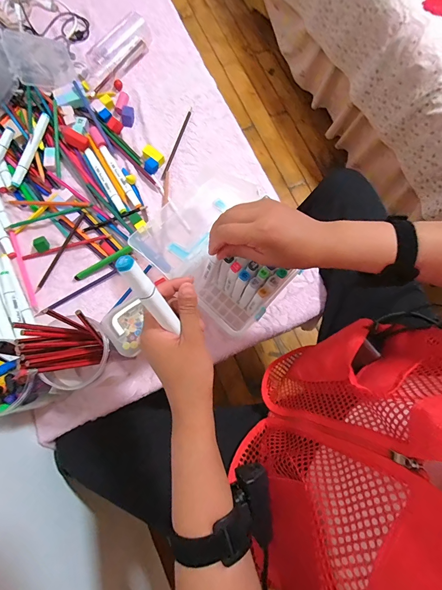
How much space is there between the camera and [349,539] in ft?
0.800

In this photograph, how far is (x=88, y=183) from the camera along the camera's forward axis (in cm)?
60.0

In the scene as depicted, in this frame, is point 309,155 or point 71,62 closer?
point 71,62

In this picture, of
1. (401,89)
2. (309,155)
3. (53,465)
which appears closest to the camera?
(53,465)

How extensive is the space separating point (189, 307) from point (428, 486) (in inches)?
9.14

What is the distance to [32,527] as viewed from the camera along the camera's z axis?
1.396 ft

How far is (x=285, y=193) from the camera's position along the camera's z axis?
3.766 ft

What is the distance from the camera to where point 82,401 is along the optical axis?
20.35 inches

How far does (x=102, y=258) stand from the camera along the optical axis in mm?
575

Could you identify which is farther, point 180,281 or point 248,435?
point 248,435

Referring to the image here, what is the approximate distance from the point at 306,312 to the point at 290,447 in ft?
0.823

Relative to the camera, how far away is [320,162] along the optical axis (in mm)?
1167

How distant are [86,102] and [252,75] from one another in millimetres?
880

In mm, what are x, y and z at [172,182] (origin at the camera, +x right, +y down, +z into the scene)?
(-95, -223, 610)

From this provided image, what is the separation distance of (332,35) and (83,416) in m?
1.191

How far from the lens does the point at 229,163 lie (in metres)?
0.629

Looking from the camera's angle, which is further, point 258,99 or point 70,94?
point 258,99

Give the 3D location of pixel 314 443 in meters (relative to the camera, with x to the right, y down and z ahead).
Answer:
(0.106, 0.168, 0.350)

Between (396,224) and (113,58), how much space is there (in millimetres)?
677

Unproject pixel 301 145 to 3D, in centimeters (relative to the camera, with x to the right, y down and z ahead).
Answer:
(30.7, -57.3, 118.3)

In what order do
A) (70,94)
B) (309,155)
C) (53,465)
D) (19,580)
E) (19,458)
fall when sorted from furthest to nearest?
1. (309,155)
2. (70,94)
3. (53,465)
4. (19,458)
5. (19,580)

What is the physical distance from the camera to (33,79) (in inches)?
24.33

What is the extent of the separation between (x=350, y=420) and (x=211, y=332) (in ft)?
0.892
